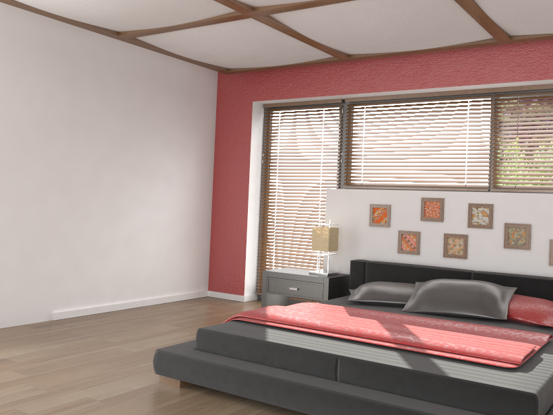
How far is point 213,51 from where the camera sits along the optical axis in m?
5.14

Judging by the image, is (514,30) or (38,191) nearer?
(514,30)

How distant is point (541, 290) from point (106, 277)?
12.0 ft

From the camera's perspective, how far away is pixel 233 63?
566 cm

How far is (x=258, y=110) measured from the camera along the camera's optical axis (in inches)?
251

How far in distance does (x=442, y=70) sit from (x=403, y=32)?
95 cm

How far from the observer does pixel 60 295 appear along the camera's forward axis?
16.7 ft

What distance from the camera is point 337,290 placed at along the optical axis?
5.21 meters

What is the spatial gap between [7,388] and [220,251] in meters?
3.38

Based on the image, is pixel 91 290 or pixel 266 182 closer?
pixel 91 290

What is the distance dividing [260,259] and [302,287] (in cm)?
122

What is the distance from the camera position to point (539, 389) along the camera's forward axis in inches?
97.0

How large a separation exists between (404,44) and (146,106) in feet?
8.28

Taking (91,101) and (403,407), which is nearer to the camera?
(403,407)

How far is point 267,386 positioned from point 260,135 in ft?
12.6

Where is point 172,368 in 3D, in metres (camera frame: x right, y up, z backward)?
(-0.57, -0.88, -3.32)

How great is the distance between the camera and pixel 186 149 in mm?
6218

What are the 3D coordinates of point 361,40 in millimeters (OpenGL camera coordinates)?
(659, 1294, -4585)

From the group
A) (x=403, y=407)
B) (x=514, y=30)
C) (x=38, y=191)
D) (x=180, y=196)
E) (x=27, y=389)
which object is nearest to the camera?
(x=403, y=407)

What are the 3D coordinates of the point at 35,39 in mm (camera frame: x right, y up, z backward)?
(-1907, 1331, -4780)

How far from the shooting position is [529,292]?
4377mm

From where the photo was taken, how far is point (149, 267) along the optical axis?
5.86 m

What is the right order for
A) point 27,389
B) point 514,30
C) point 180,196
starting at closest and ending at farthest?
point 27,389
point 514,30
point 180,196
